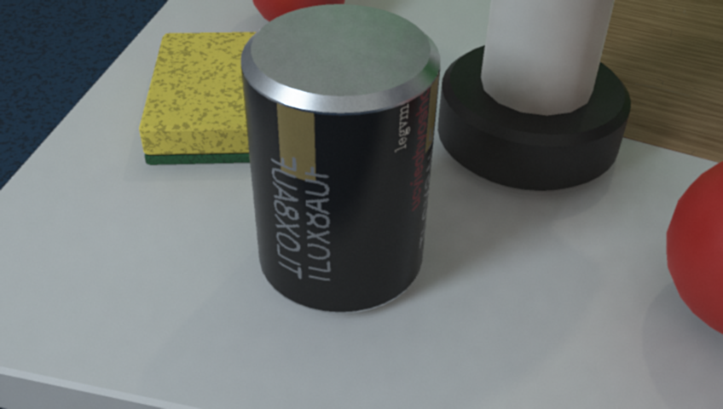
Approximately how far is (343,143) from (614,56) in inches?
11.41

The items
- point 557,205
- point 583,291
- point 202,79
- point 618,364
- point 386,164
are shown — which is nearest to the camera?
point 386,164

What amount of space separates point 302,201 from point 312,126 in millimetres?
36

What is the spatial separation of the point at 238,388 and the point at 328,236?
69 mm

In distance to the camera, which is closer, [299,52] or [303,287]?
[299,52]

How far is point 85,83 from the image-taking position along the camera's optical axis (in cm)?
199.9

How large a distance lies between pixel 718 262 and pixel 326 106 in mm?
157

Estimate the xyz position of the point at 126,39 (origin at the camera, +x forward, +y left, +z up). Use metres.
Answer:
(2.162, 0.630, 0.443)

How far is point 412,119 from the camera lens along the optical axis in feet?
0.938

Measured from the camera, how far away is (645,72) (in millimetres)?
494

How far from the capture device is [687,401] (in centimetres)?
31.3

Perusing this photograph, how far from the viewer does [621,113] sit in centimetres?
40.0

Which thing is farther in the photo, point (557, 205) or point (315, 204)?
point (557, 205)

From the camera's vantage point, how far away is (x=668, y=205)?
15.76 inches

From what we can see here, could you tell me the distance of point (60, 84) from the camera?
199.2 cm

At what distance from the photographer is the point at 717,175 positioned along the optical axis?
0.317 metres

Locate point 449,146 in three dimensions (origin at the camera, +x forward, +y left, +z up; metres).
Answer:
(0.419, -0.046, 0.030)

